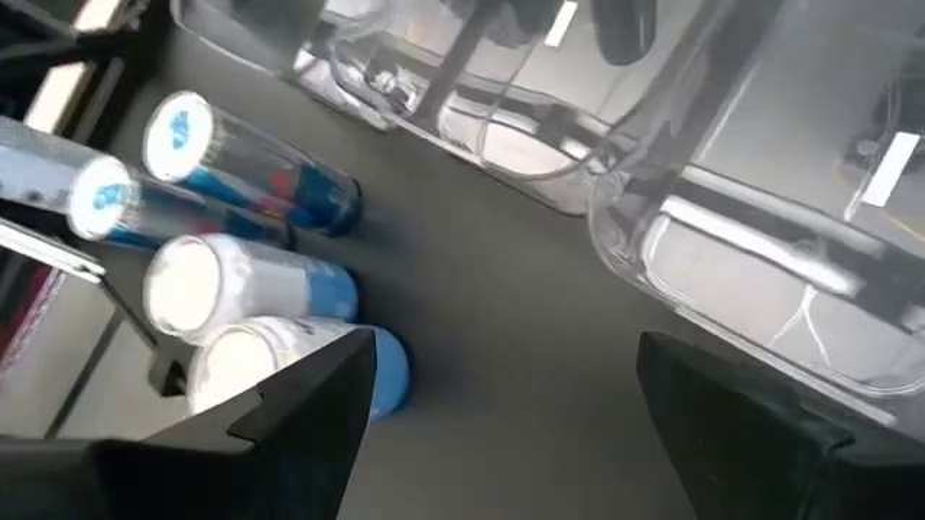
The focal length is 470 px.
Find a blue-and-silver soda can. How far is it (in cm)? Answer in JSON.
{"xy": [210, 153], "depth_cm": 25.6}
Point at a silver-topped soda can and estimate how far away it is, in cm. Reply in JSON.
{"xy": [223, 279], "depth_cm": 25.4}
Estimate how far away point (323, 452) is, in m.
0.076
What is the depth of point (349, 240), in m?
0.370
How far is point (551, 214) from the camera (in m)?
0.304
